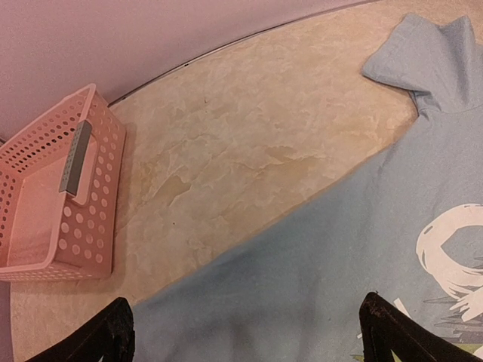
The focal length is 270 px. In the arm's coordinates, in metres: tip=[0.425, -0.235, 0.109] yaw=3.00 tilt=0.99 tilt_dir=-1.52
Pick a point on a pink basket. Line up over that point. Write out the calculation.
Pink basket: at (56, 230)
Where the gripper would land: (283, 314)
Offset right in the image ≈ -0.157 m
Offset up in the image ≈ 0.050 m
Image right, in the arm's axes = (cos(yaw), sin(yaw)) = (cos(3.00), sin(3.00)) = (-0.990, 0.141)
Image up, in the arm's axes = (-sin(yaw), cos(yaw)) = (-0.141, -0.990)
Move = offset right * image right + offset up * image up = -0.157 * (-0.990, 0.141) + 0.050 * (-0.141, -0.990) = (0.148, -0.072) m
Target = tip + move = (0.425, -0.235) + (0.148, -0.072) = (0.573, -0.307) m
Distance to move = sqrt(0.148^2 + (-0.072)^2) = 0.165 m
Lined up before moving (within 0.02 m)? 0.165 >= 0.02, so no
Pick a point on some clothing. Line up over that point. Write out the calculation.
Clothing: at (395, 231)
Where the gripper would land: (283, 314)
Offset right in the image ≈ 0.091 m
Offset up in the image ≈ 0.049 m
Image right, in the arm's axes = (cos(yaw), sin(yaw)) = (cos(3.00), sin(3.00)) = (-0.990, 0.141)
Image up, in the arm's axes = (-sin(yaw), cos(yaw)) = (-0.141, -0.990)
Move = offset right * image right + offset up * image up = 0.091 * (-0.990, 0.141) + 0.049 * (-0.141, -0.990) = (-0.097, -0.036) m
Target = tip + move = (0.425, -0.235) + (-0.097, -0.036) = (0.328, -0.271) m
Distance to move = sqrt((-0.097)^2 + (-0.036)^2) = 0.103 m
Lined up before moving (within 0.02 m)? 0.103 >= 0.02, so no
